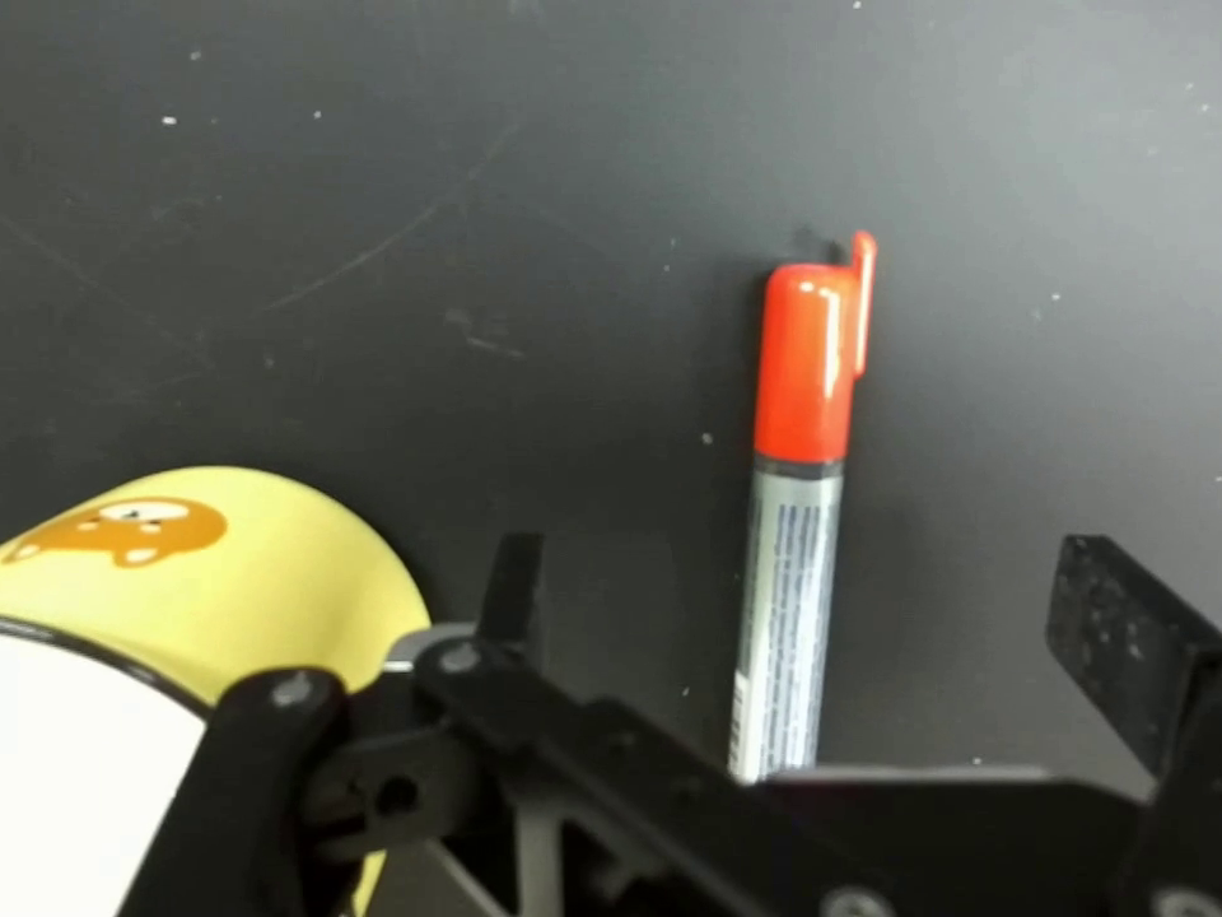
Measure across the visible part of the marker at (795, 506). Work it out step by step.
Actual size ≈ 1.7 cm
Opposite edges: (751, 502), (837, 510)
Size in the image = √((837 − 751)² + (510 − 502)²) = 86 px
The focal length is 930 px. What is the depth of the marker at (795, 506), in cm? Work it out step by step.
Depth = focal length × actual size ÷ size in the image = 930 × 1.7 ÷ 86 = 18.4 cm
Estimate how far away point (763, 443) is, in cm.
18.4
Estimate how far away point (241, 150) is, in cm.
17.8
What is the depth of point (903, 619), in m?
0.207
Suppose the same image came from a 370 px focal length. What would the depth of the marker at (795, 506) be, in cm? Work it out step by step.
Depth = focal length × actual size ÷ size in the image = 370 × 1.7 ÷ 86 = 7.3 cm
